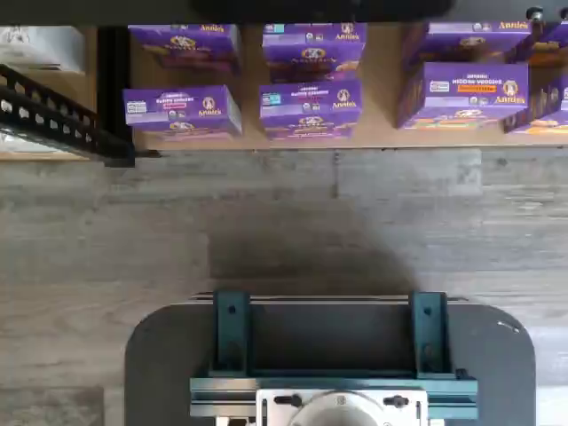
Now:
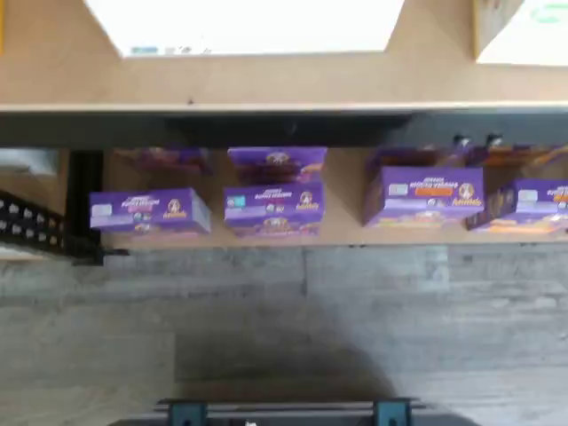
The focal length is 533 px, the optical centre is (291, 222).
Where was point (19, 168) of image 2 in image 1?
[49, 65]
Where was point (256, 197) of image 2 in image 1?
[292, 94]
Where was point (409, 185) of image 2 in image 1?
[451, 82]
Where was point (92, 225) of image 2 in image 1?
[128, 122]
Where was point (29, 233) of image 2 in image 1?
[66, 130]
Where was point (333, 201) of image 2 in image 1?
[367, 100]
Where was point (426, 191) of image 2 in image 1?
[469, 88]
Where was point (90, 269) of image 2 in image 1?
[122, 170]
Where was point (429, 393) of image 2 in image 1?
[456, 292]
